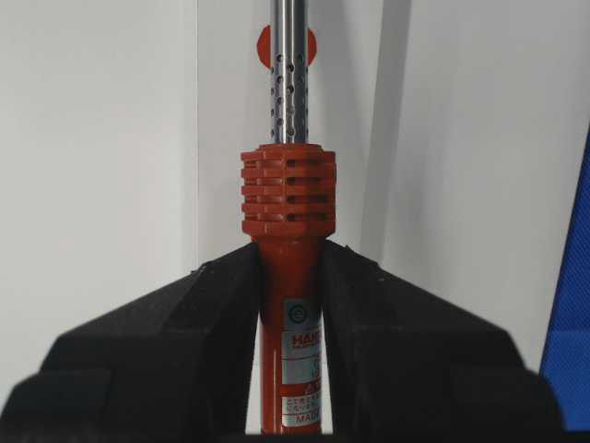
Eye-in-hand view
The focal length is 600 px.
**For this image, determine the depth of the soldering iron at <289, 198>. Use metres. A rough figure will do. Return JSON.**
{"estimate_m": 0.15}

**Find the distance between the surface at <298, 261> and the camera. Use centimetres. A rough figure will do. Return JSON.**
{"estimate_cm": 15}

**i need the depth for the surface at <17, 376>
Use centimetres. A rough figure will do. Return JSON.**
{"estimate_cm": 24}

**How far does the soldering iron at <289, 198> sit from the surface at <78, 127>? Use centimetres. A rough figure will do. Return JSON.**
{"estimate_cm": 10}

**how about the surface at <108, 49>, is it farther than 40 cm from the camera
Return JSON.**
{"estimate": false}

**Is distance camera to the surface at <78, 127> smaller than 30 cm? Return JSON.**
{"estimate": true}

